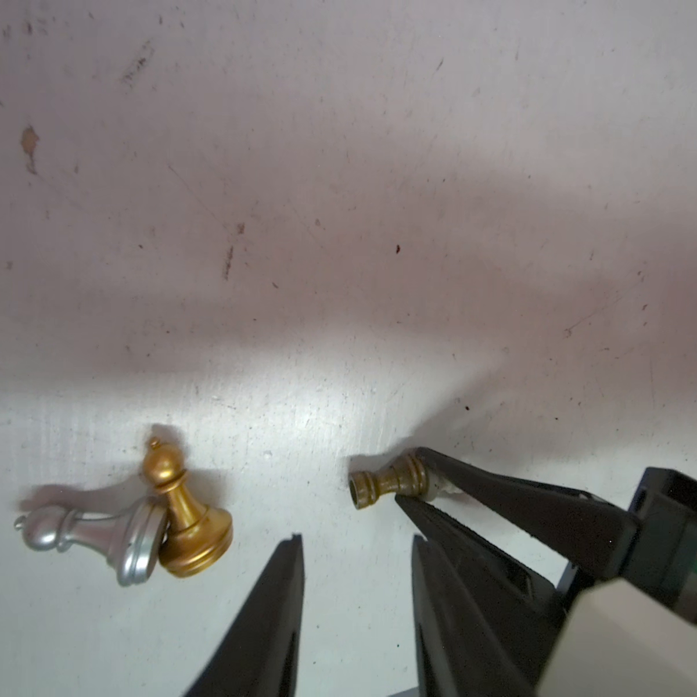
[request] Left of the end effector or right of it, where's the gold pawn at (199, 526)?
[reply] left
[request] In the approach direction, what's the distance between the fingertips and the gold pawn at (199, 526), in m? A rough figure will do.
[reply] 0.03 metres
